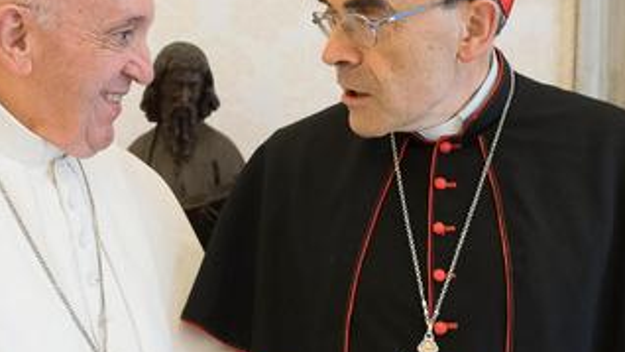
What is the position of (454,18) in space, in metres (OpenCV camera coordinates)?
(0.27, -0.30, 2.06)

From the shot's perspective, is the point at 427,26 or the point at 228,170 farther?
the point at 228,170

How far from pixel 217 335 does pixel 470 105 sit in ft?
2.36

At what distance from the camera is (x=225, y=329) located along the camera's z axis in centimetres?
226

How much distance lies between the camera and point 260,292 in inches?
88.4

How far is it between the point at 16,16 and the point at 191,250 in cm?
70

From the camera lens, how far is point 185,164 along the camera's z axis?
2997 millimetres

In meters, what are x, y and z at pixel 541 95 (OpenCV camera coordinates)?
(0.48, -0.17, 2.24)

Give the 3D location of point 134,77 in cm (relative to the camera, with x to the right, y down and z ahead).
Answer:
(-34, -19, 201)

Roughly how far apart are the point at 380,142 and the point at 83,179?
63cm

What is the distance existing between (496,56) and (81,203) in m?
0.92

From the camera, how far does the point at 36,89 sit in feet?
6.48

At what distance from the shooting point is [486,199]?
215 cm

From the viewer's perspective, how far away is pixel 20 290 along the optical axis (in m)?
1.92

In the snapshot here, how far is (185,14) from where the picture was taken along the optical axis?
3358 millimetres

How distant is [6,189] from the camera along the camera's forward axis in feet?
6.57

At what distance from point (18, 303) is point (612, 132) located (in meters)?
1.21

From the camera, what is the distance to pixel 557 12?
11.6 feet

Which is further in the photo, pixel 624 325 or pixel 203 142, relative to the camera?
pixel 203 142

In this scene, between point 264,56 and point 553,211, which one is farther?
point 264,56

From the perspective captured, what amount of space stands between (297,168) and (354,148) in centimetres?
13
